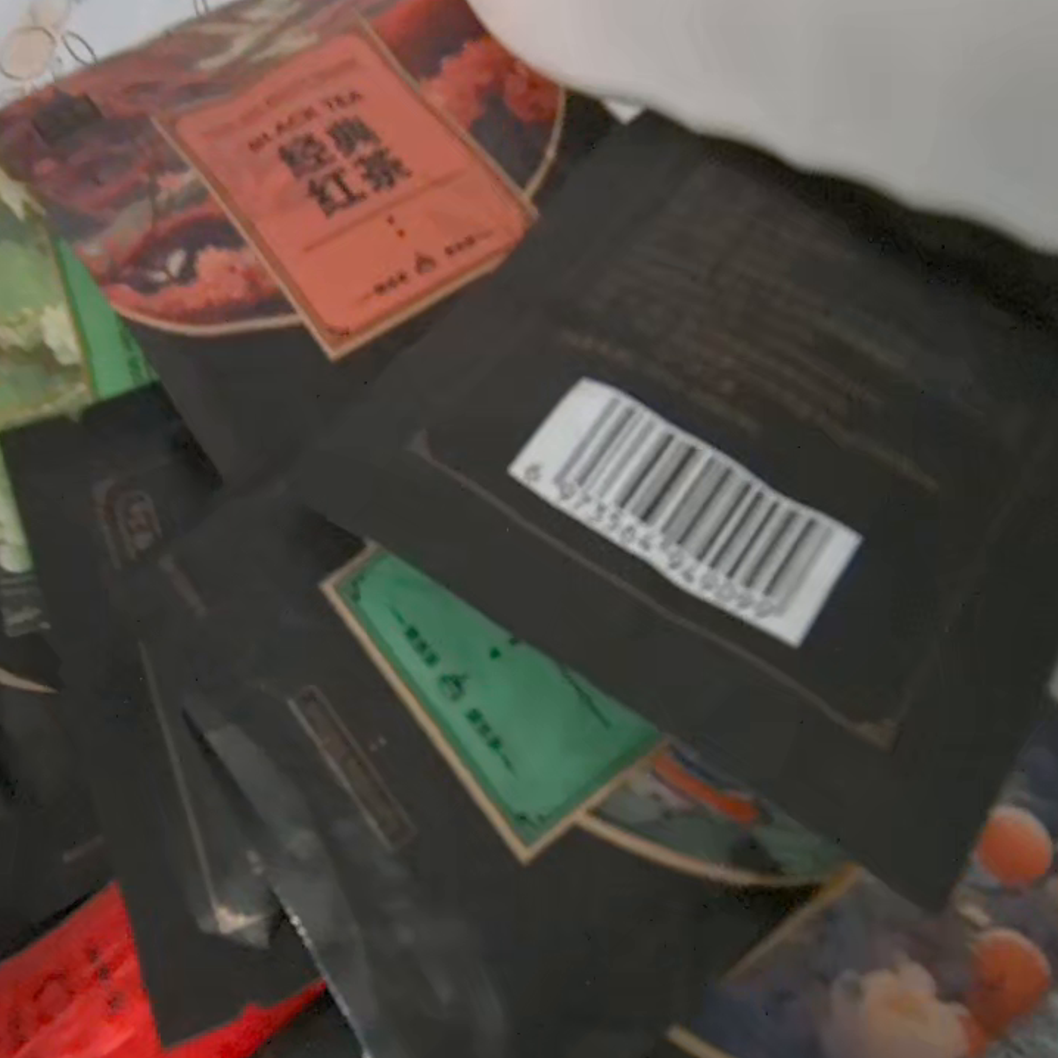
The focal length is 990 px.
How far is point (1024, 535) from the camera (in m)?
0.110
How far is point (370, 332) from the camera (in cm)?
13.2
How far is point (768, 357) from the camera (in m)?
0.120
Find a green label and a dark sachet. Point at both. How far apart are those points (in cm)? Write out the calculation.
Green label: at (532, 731), depth ≈ 10.8 cm
Dark sachet: at (759, 442), depth ≈ 11.5 cm
Offset in the image plane ≈ 4.1 cm
Depth offset = 11.5 - 10.8 = 0.7 cm
Straight-line distance = sqrt(offset in the image plane^2 + depth offset^2) = sqrt(4.1^2 + 0.7^2) = 4.2 cm
